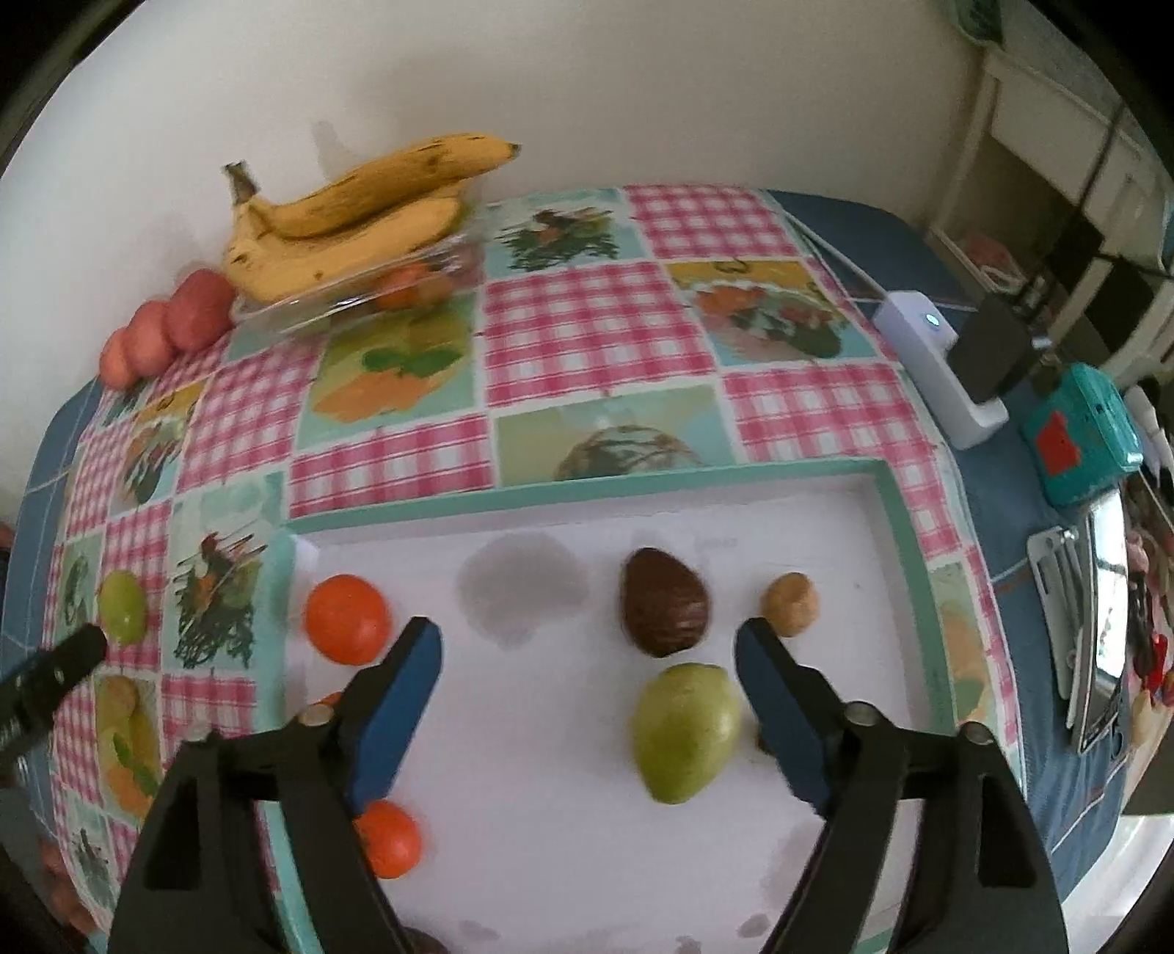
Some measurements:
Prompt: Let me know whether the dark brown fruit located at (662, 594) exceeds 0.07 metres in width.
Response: no

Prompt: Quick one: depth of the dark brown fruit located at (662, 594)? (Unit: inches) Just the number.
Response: 6.3

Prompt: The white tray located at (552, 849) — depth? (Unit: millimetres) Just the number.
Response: 142

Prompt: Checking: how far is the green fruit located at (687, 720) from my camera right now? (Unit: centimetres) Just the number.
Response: 13.2

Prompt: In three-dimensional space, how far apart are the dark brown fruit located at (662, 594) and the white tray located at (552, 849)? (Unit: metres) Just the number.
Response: 0.115

